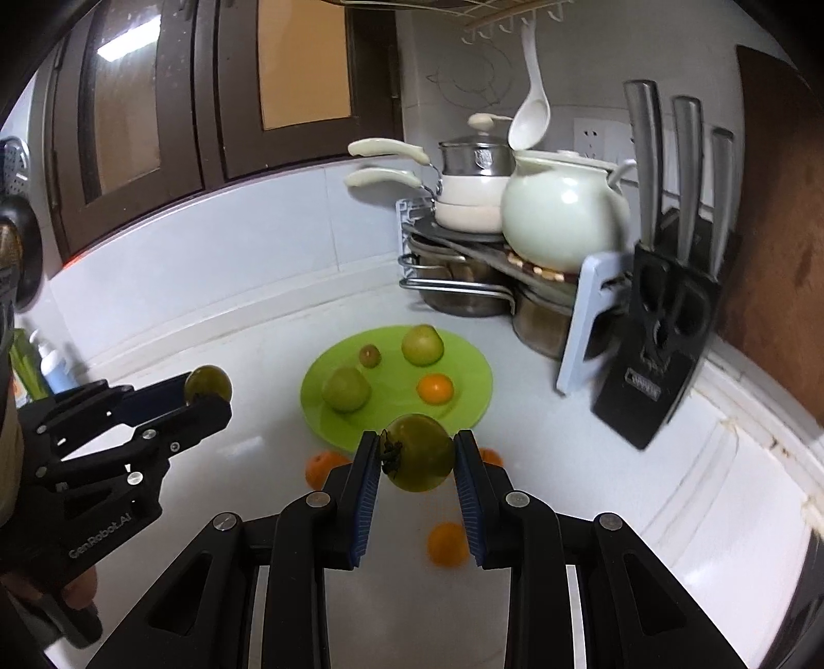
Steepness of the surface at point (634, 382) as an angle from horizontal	81°
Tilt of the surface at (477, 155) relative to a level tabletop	82°
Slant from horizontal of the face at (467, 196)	73°
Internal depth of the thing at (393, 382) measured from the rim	15 mm
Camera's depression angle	33°
